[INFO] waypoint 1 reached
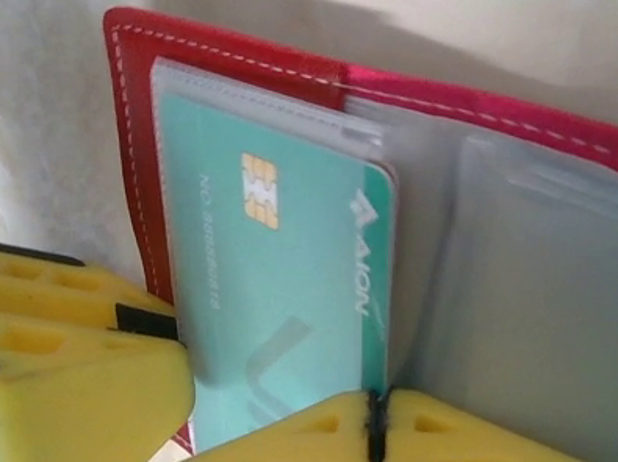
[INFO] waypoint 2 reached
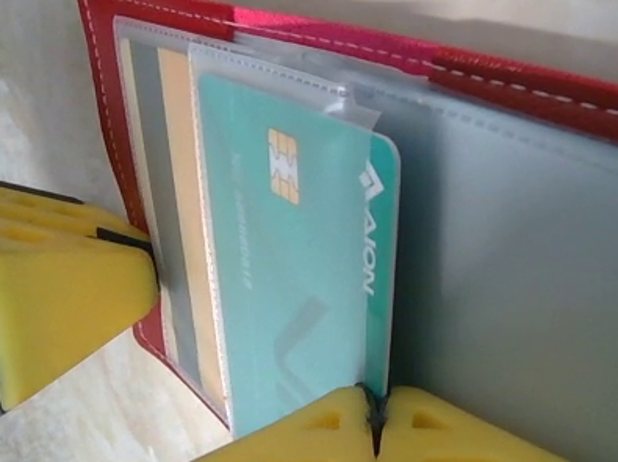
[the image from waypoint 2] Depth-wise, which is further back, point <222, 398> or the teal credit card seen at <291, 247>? Point <222, 398>
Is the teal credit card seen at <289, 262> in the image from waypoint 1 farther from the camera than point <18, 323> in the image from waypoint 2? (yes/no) No
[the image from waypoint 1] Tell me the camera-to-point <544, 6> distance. Roughly 6.9 cm
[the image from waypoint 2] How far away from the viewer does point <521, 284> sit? Roughly 7.5 cm
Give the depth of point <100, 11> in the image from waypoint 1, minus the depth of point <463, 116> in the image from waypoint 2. 6.7 cm
